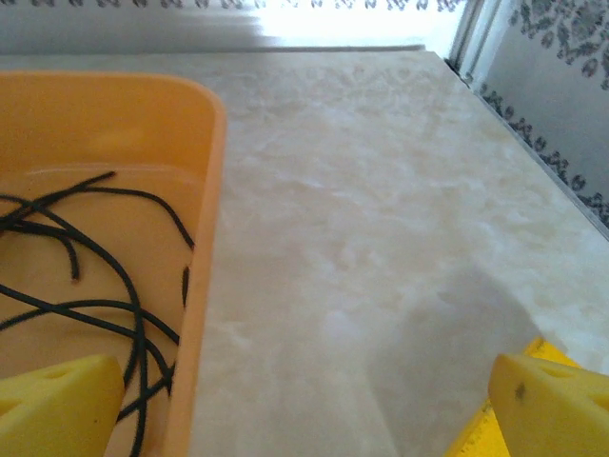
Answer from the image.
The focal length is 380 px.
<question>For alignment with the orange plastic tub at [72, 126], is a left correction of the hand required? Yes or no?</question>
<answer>Yes.</answer>
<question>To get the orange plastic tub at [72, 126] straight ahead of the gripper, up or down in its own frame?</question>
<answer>It's up.</answer>
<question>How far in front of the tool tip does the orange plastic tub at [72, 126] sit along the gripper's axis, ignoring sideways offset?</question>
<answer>It's 16.4 centimeters.</answer>
